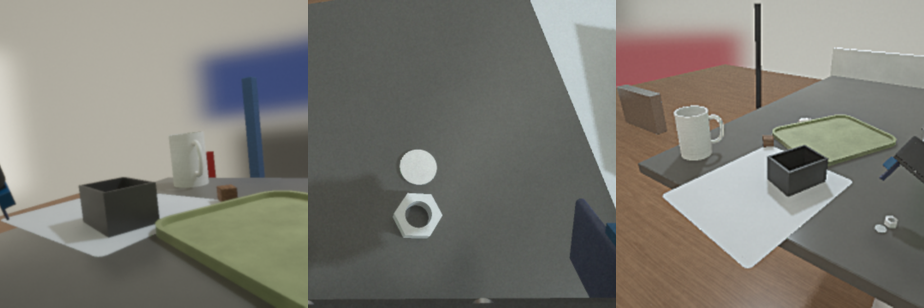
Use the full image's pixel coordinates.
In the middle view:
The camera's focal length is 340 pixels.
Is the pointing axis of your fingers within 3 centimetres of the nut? Yes
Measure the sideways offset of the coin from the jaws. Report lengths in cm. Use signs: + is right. -0.9
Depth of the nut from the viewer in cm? 16.0
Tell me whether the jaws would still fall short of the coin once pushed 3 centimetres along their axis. Yes
